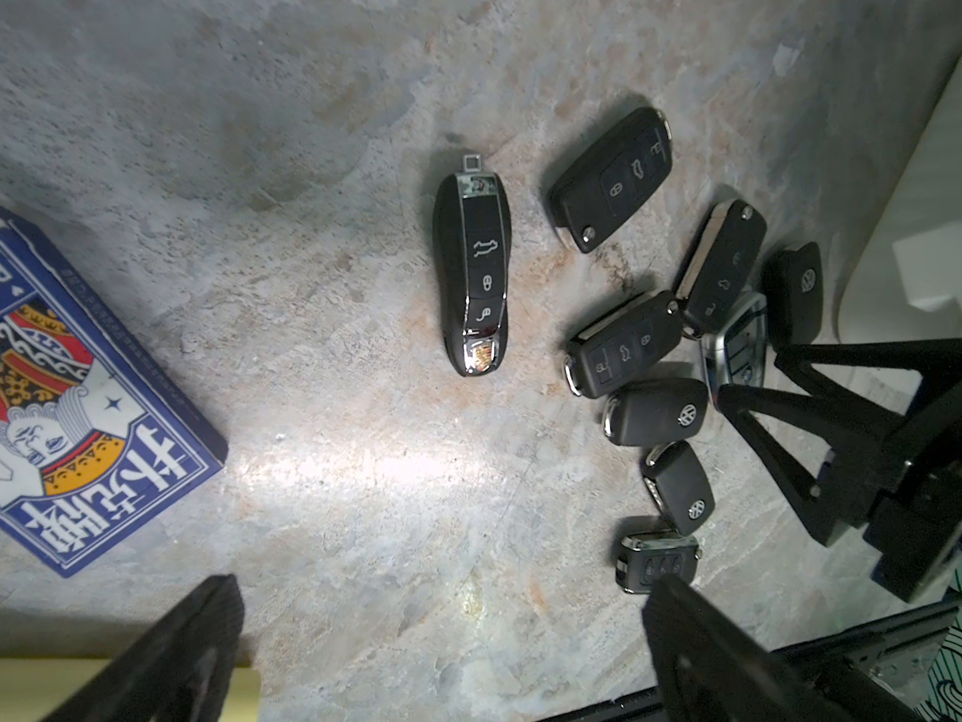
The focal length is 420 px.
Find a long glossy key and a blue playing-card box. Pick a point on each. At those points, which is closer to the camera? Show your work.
Long glossy key: pixel (475, 283), depth ≈ 16.2 cm
Blue playing-card box: pixel (15, 392), depth ≈ 11.8 cm
Compare the depths: 11.8 < 16.2
Closer to the camera: blue playing-card box
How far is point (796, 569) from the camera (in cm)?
35.1
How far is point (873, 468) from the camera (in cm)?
17.7
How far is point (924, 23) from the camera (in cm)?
24.4
